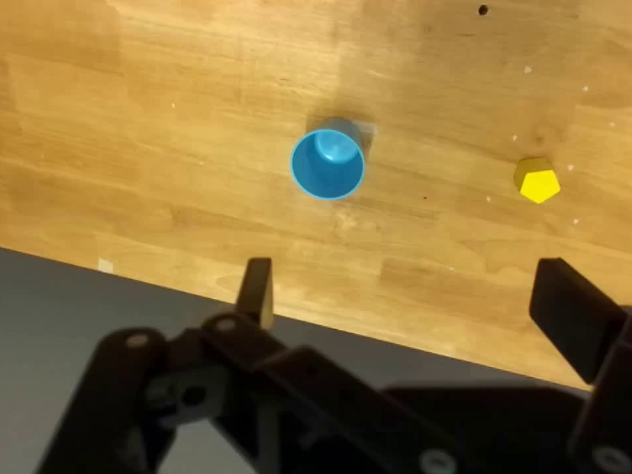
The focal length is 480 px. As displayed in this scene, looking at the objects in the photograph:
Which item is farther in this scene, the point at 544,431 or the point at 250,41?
the point at 250,41

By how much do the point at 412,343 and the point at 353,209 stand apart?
9.32 inches

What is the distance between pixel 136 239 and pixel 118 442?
697 millimetres

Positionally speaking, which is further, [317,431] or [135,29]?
[135,29]

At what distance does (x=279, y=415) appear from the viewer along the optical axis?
3.69 inches

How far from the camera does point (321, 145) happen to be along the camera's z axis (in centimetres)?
59.4

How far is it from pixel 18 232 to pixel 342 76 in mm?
575

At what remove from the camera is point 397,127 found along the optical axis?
22.50 inches

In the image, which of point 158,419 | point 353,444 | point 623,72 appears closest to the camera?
point 353,444

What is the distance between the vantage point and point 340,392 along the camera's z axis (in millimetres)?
84

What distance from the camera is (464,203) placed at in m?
0.600

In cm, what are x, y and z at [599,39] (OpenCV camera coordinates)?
(28.8, -20.1, 48.9)

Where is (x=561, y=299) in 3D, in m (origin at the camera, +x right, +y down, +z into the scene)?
(0.072, 0.018, 0.141)

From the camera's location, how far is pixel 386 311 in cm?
70.5

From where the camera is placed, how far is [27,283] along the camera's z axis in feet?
3.175

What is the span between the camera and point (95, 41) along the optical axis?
595 mm

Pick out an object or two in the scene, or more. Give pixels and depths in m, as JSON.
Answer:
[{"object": "small yellow five-sided block", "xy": [540, 186], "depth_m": 0.541}, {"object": "blue cup", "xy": [328, 164], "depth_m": 0.597}]

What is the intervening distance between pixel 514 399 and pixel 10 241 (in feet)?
2.875
